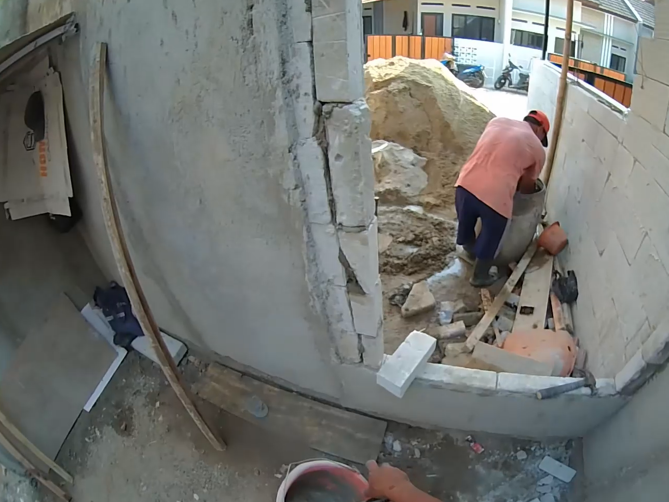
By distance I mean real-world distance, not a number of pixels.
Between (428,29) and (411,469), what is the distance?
9.449 m

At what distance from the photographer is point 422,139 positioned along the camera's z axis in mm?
3170

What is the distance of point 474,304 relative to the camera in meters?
1.960

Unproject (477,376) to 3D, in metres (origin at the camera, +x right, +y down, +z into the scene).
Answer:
(0.478, 0.446, 0.964)

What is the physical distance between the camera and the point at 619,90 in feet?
9.385

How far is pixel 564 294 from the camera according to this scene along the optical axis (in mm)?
1531

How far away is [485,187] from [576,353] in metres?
1.041

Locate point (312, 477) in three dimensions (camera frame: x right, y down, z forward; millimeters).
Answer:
(-87, 597, 691)

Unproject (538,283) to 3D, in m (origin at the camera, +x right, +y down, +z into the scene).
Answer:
(1.275, 0.221, 1.715)

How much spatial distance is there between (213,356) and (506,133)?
203.9 cm

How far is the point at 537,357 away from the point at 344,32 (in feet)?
4.938

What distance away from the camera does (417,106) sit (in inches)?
125.96

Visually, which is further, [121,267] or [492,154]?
[492,154]

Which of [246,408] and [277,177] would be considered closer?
[277,177]

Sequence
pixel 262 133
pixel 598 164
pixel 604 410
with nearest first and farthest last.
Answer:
1. pixel 262 133
2. pixel 604 410
3. pixel 598 164

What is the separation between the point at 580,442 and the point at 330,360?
1307 millimetres

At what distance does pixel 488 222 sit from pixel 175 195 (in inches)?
63.68

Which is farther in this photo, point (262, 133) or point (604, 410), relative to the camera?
point (604, 410)

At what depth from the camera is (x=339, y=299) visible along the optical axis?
0.895 m

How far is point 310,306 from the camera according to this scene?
94.2 centimetres

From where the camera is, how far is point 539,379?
886mm

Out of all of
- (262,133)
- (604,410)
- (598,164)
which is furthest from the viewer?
(598,164)

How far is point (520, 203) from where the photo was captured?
5.790ft
